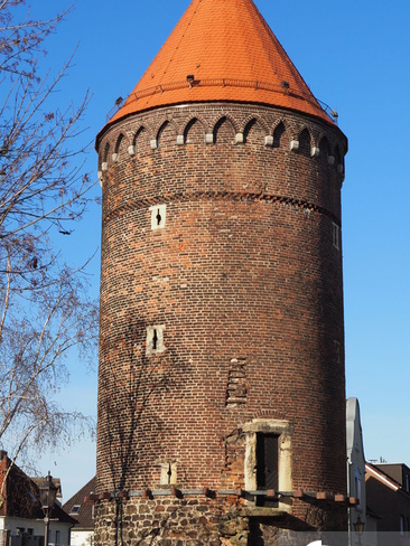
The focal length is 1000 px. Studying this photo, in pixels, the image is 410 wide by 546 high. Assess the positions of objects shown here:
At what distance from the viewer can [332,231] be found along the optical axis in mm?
27533

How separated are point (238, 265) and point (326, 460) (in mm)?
5442

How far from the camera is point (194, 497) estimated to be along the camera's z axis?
2380 centimetres

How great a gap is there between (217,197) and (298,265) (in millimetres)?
2760

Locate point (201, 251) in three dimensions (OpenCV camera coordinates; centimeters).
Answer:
(-10, -55, 2534)

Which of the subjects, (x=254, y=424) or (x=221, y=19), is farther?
(x=221, y=19)

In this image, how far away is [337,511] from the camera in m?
25.5

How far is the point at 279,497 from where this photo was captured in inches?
951

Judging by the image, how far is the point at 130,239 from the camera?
26469 mm

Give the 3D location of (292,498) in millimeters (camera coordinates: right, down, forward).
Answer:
(2133, 5475, 24288)

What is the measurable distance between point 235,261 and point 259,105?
428 centimetres

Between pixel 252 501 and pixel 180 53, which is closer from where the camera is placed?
pixel 252 501

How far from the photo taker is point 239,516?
23.5 meters

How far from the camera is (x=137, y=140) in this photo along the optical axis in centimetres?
2707

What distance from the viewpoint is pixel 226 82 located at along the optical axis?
26700 mm

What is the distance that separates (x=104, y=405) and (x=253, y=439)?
4444 mm

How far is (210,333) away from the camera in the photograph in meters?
24.8

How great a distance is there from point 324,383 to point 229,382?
2813 mm

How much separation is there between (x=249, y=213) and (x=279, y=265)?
155cm

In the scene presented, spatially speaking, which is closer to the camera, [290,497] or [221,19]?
[290,497]

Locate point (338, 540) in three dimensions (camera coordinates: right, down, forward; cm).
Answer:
(336, 674, 2516)
